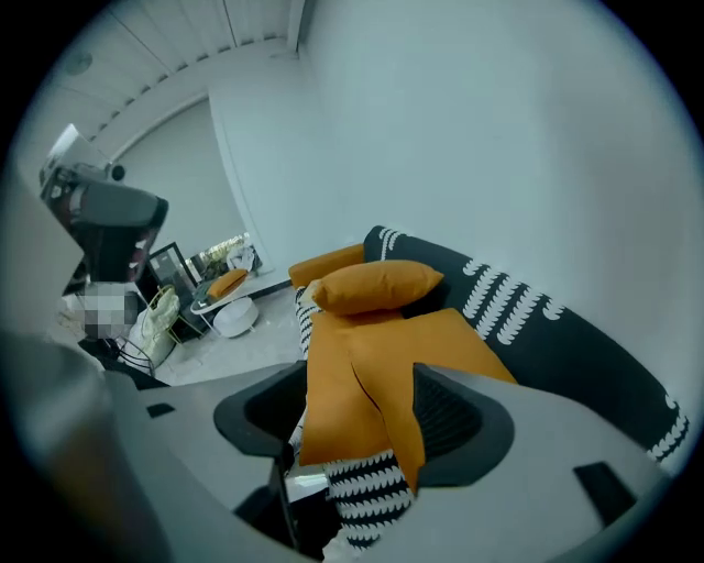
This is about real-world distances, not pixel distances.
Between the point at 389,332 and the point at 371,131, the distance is 102.8 cm.
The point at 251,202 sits 146.6 cm from the camera.
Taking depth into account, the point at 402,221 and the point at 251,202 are 156.2 cm apart.
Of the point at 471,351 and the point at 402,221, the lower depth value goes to the point at 471,351.
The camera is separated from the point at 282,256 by 183.1 cm.
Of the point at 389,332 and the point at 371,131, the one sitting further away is the point at 371,131.
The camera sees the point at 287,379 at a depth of 7.0 cm.
